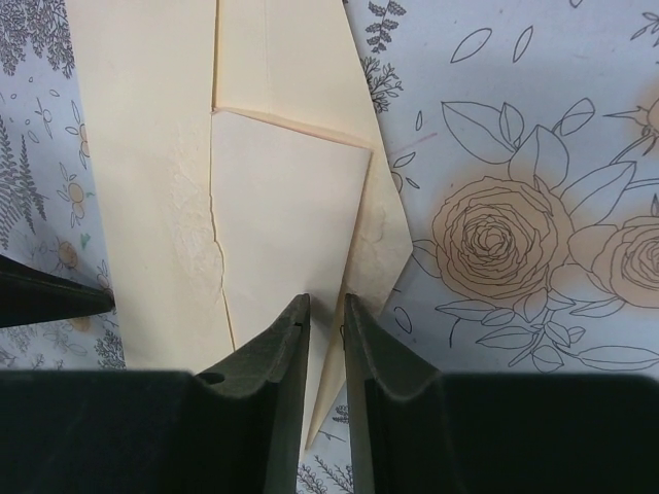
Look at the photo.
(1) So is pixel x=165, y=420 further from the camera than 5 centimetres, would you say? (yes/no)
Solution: No.
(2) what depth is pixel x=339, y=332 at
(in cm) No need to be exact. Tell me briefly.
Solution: Close to 16 centimetres.
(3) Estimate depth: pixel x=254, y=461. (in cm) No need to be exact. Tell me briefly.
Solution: About 6 centimetres from the camera.
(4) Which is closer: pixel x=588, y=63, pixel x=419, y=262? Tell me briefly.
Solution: Looks like pixel x=588, y=63.
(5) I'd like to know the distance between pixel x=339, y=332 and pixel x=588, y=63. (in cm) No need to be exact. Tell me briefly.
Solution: About 12 centimetres, straight-line.
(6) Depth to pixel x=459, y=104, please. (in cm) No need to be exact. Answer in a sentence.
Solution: The camera is 12 centimetres from pixel x=459, y=104.
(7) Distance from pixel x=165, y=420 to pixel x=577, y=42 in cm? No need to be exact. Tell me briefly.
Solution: Somewhere around 12 centimetres.
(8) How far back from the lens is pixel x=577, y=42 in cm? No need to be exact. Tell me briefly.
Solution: Approximately 10 centimetres.
